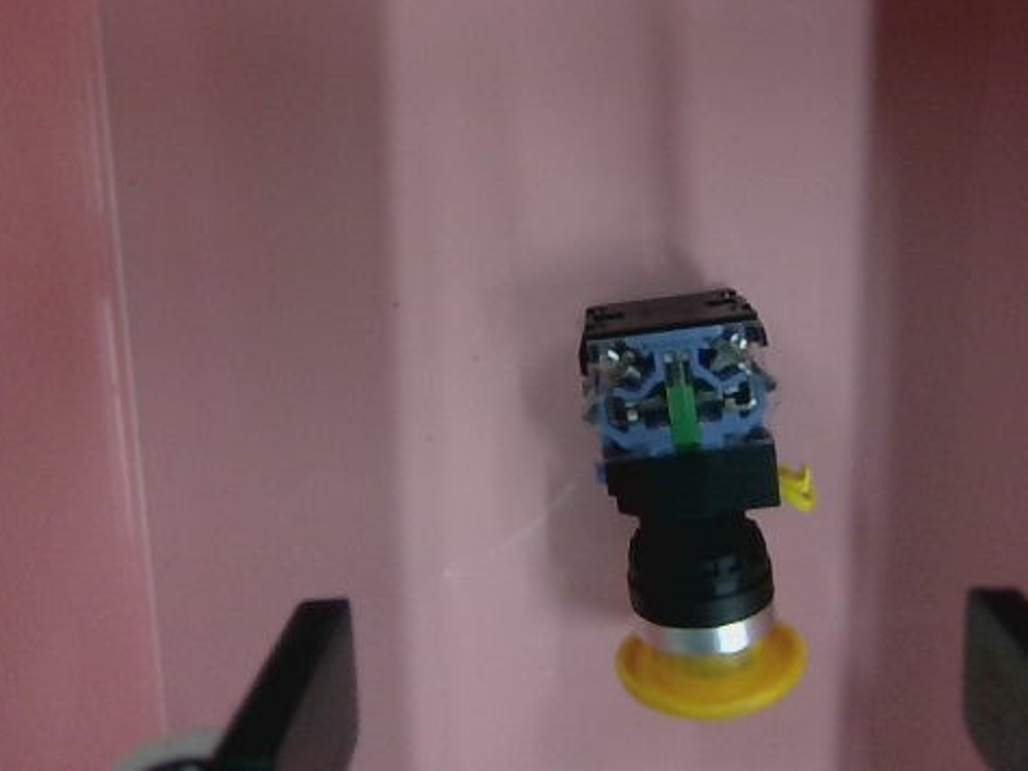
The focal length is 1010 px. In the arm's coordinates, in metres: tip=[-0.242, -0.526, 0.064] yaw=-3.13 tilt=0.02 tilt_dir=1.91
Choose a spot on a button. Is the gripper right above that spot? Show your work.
Button: at (680, 492)
Where the gripper would land: (640, 534)
Gap right in the picture ≈ 0.007 m
Gap up in the picture ≈ 0.010 m
Picture right, in the arm's axes = (cos(yaw), sin(yaw)) = (cos(-3.13), sin(-3.13)) = (-1.000, -0.012)
Picture up, in the arm's axes = (-sin(yaw), cos(yaw)) = (0.012, -1.000)
Move = gap right × picture right + gap up × picture up = 0.007 × (-1.000, -0.012) + 0.010 × (0.012, -1.000) = (-0.007, -0.010) m
Goal = tip + move = (-0.242, -0.526) + (-0.007, -0.010) = (-0.249, -0.536) m
Length of the move = √((-0.007)² + (-0.010)²) = 0.012 m
Lined up (within 0.02 m)? 0.012 < 0.02, so yes
